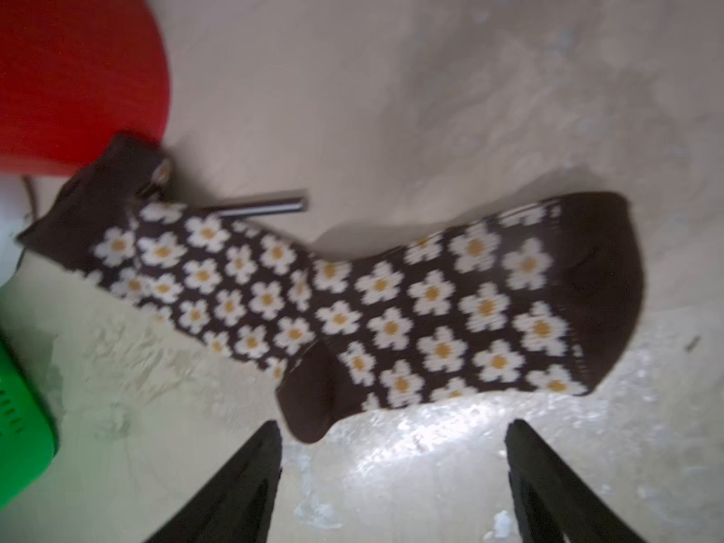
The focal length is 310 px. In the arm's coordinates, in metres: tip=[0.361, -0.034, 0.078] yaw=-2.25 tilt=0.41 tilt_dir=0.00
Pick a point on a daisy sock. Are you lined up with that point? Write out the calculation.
Daisy sock: at (502, 304)
Going straight down, the gripper lands at: (425, 362)
Gap right in the image ≈ 0.034 m
Gap up in the image ≈ 0.030 m
Image right, in the arm's axes = (cos(yaw), sin(yaw)) = (cos(-2.25), sin(-2.25)) = (-0.628, -0.778)
Image up, in the arm's axes = (-sin(yaw), cos(yaw)) = (0.778, -0.628)
Move = gap right × image right + gap up × image up = 0.034 × (-0.628, -0.778) + 0.030 × (0.778, -0.628) = (0.002, -0.045) m
Goal = tip + move = (0.361, -0.034) + (0.002, -0.045) = (0.363, -0.079) m
Length of the move = √(0.002² + (-0.045)²) = 0.045 m
Lined up (within 0.02 m)? 0.045 ≥ 0.02, so no
